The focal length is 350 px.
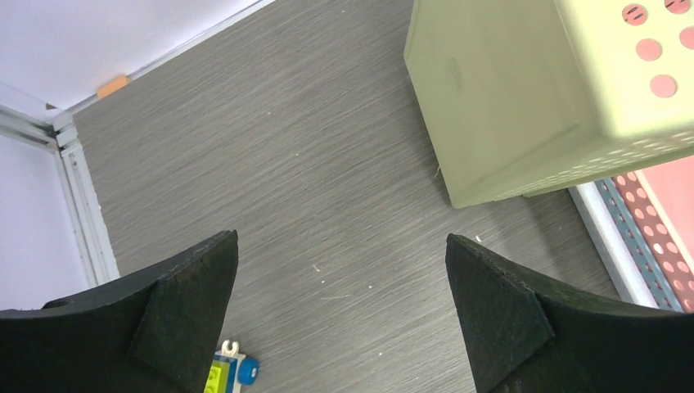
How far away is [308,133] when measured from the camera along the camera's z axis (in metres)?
0.454

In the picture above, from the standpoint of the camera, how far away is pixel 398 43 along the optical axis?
1.506ft

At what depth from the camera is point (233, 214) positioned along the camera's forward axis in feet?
1.475

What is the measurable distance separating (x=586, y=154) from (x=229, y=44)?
0.477 m

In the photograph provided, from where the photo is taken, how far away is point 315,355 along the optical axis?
0.400 metres

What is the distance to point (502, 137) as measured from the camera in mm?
235

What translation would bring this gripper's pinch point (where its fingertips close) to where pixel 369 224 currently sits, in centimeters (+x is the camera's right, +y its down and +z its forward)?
(2.9, 1.3, 27.0)

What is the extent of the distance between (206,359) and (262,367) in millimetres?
327

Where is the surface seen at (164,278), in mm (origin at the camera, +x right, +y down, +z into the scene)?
(-47, 21, 91)

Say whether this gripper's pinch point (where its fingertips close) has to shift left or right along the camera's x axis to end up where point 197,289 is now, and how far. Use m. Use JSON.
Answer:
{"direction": "left", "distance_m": 0.044}

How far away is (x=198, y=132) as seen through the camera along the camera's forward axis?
0.481m

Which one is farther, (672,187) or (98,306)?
(672,187)

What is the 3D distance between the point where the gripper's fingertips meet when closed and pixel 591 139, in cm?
12.3

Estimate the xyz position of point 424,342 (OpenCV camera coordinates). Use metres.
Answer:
(0.085, 0.157, 0.385)

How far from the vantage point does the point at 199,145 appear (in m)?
0.477

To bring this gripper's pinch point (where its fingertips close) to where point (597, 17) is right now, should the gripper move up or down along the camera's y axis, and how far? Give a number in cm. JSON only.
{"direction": "up", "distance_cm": 9.5}

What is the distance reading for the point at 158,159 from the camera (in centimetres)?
48.3

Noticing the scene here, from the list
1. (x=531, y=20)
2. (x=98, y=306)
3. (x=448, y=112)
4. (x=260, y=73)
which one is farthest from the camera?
(x=260, y=73)

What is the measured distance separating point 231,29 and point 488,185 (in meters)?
0.427

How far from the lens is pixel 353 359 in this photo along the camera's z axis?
1.290 ft

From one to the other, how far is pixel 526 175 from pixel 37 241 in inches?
22.97

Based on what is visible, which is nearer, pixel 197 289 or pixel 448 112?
pixel 197 289

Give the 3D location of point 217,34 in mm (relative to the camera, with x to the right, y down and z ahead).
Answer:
(-186, -236, 506)

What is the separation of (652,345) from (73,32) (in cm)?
60.1

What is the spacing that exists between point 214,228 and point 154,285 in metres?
0.384

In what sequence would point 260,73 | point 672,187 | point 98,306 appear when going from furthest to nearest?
point 260,73, point 672,187, point 98,306

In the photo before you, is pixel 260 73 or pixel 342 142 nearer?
pixel 342 142
